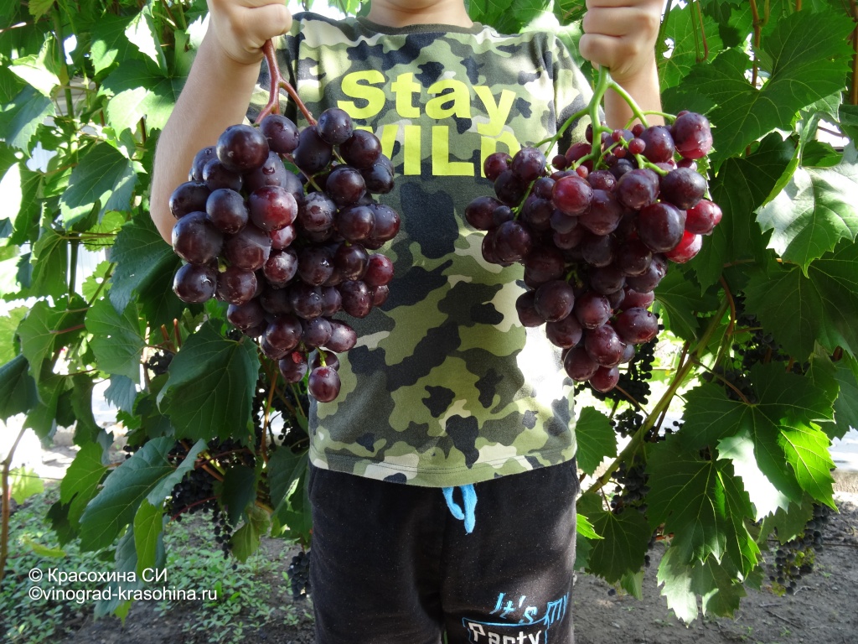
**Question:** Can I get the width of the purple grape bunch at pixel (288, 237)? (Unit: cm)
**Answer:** 16.7 cm

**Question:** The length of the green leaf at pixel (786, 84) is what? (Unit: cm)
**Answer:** 17.8 cm

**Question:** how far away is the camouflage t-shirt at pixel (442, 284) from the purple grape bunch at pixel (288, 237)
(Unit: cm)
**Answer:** 27.2 cm

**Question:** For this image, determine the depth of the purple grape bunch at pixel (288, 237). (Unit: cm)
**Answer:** 70.5 cm

